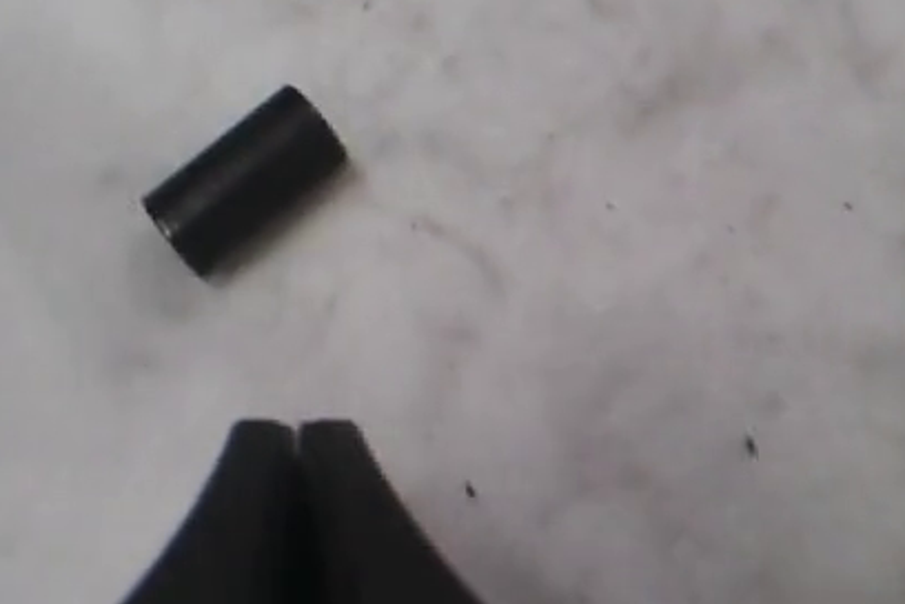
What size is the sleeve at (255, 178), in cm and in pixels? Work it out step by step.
Physical size ≈ 3.4 cm
Endpoints: (173, 245), (327, 121)
Size in pixels = √((327 - 173)² + (245 - 121)²) = 198 px
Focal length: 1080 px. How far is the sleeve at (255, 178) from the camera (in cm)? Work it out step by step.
Depth = focal length × physical size / size in pixels = 1080 × 3.4 / 198 = 18.5 cm
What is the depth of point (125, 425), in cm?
19.4
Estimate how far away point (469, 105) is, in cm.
20.2
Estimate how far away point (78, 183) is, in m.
0.204
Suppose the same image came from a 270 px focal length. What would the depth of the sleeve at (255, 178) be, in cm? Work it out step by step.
Depth = focal length × physical size / size in pixels = 270 × 3.4 / 198 = 4.6 cm
